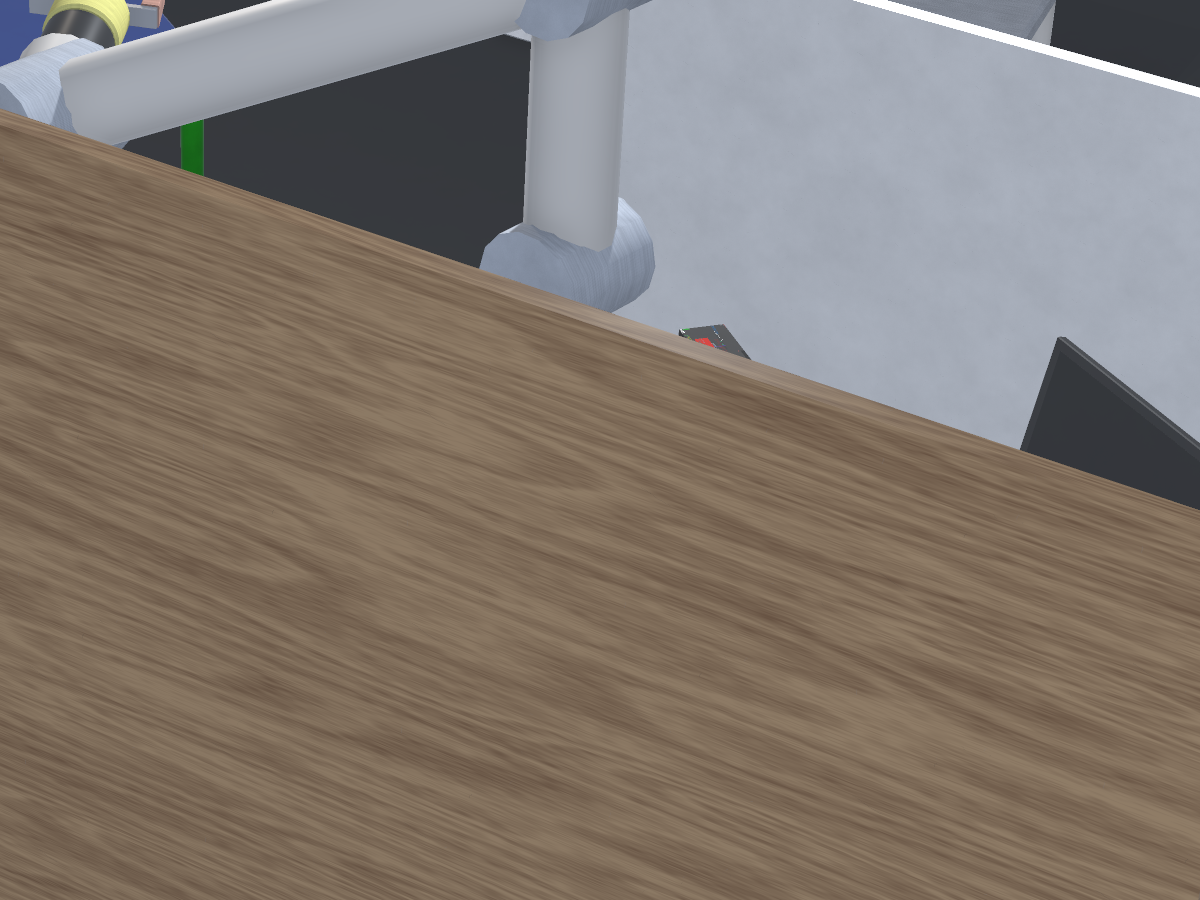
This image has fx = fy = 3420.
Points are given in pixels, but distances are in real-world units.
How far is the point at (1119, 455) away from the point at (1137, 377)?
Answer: 0.54 m.
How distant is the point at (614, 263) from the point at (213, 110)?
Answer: 0.36 m.
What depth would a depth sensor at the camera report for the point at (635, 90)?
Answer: 3.43 m.
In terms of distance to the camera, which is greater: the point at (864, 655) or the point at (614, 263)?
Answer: The point at (614, 263).
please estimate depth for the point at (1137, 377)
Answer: 3.26 m.
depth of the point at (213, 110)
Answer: 2.82 m.
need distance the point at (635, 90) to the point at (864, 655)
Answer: 1.43 m.
